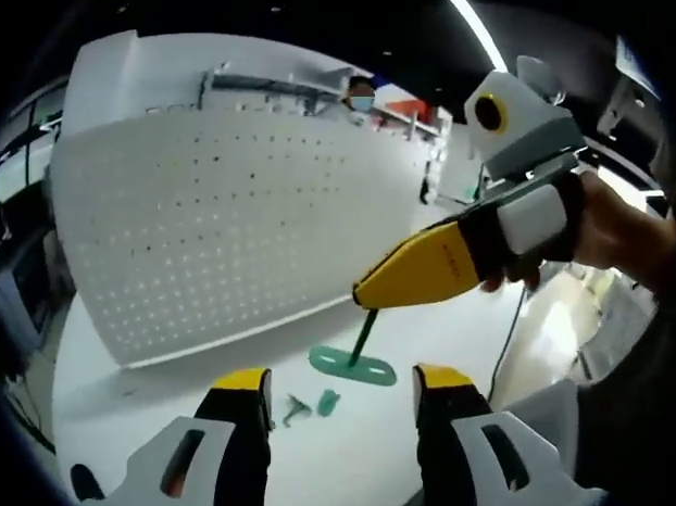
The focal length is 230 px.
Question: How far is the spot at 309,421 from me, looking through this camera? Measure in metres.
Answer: 0.258

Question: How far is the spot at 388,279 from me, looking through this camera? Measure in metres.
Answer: 0.084

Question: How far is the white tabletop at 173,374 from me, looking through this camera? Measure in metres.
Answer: 0.270

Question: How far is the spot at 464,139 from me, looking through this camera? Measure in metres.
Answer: 4.012

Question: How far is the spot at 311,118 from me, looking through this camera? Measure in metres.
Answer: 0.302

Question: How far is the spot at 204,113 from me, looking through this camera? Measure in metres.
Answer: 0.209

